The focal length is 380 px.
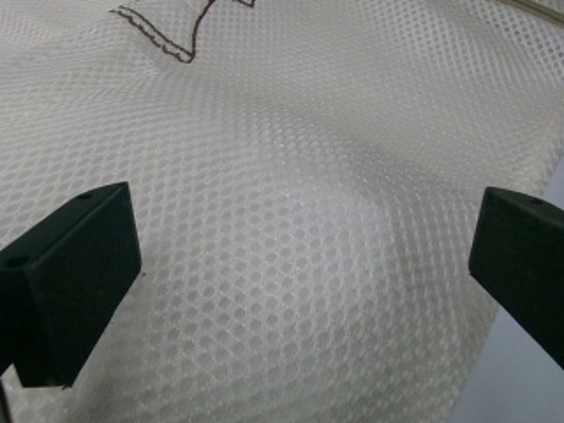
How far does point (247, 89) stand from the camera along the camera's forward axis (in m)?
0.170

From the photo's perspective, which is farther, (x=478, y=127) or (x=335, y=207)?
(x=478, y=127)

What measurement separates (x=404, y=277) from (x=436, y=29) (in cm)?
15.0

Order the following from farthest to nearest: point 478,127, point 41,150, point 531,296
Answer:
point 478,127, point 41,150, point 531,296

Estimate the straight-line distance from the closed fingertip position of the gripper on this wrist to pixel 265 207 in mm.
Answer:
15

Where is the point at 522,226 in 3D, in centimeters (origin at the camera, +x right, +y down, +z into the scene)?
(5.0, 0.3, 8.0)

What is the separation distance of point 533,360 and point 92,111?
0.183 meters

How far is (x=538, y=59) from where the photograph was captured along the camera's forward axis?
0.626 feet

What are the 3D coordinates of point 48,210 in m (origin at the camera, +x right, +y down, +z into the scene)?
(-0.072, 0.000, 0.116)

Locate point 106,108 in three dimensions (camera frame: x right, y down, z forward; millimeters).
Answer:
(-67, -39, 145)

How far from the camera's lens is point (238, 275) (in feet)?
0.353

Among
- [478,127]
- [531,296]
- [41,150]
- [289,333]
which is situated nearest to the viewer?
[531,296]

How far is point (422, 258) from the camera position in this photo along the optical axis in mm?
113

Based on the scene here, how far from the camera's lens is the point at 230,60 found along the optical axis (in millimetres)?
184

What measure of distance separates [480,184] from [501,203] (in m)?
0.071

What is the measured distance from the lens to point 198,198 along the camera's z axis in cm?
12.0

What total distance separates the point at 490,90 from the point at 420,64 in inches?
1.39

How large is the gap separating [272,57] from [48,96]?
100 mm

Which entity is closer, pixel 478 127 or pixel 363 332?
pixel 363 332

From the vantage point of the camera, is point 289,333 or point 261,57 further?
point 261,57

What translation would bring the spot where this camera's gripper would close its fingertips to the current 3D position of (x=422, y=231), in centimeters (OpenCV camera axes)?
(3.4, 0.4, 0.5)

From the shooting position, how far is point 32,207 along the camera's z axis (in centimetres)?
11.6

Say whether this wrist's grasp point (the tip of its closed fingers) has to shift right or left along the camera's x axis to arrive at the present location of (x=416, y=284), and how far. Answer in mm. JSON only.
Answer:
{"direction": "right", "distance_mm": 30}

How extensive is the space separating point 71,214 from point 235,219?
1.92 inches

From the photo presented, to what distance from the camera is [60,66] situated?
0.540 feet

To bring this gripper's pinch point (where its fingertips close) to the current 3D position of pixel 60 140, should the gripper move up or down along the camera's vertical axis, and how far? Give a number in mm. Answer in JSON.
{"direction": "up", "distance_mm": 27}

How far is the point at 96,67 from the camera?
0.547ft
